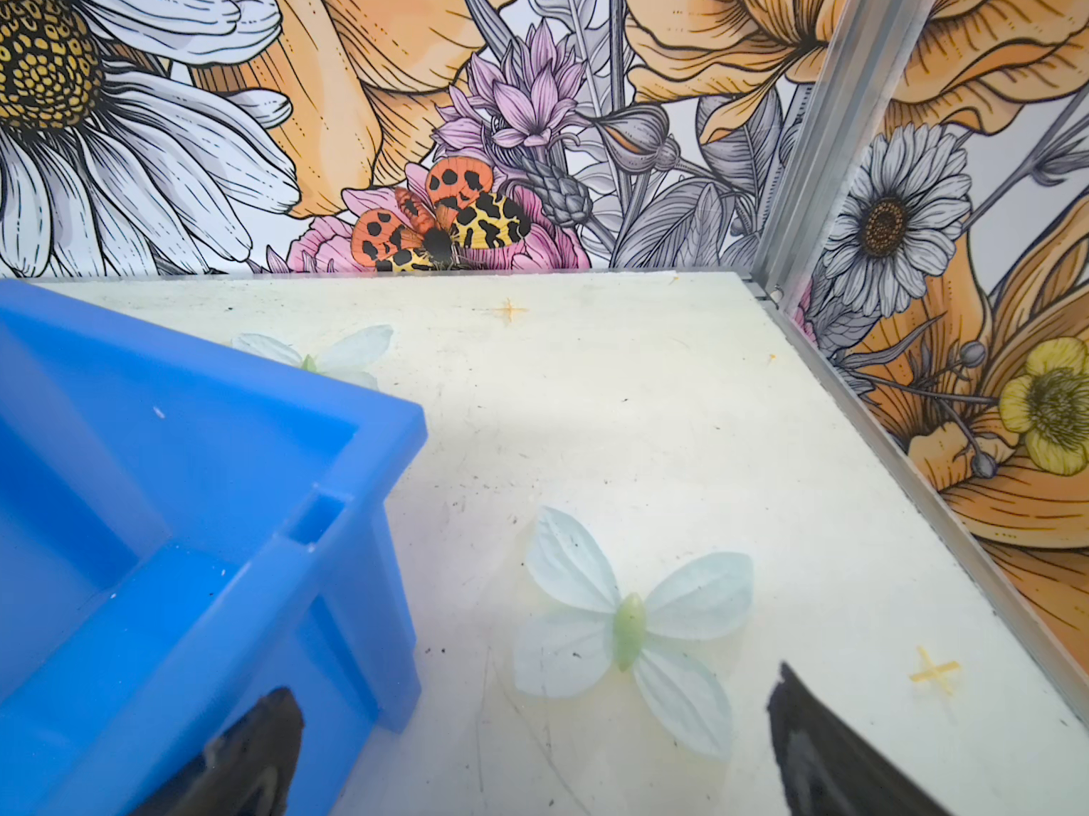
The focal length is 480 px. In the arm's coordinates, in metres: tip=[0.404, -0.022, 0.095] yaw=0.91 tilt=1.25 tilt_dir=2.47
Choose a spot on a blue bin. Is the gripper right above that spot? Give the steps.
Blue bin: pixel (129, 542)
Spot straight below the gripper: (525, 805)
Gap right in the picture: about -0.162 m
Gap up in the picture: about 0.079 m
Picture right, in the arm's axes = (cos(yaw), sin(yaw)) = (cos(0.91), sin(0.91)) = (0.614, 0.790)
Picture up, in the arm's axes = (-sin(yaw), cos(yaw)) = (-0.790, 0.614)
Move = gap right * picture right + gap up * picture up = -0.162 * (0.614, 0.790) + 0.079 * (-0.790, 0.614) = (-0.162, -0.079) m
New position = tip + move = (0.404, -0.022) + (-0.162, -0.079) = (0.242, -0.101) m
Length of the move = sqrt((-0.162)^2 + (-0.079)^2) = 0.180 m
Lined up (within 0.02 m)? 0.180 >= 0.02, so no
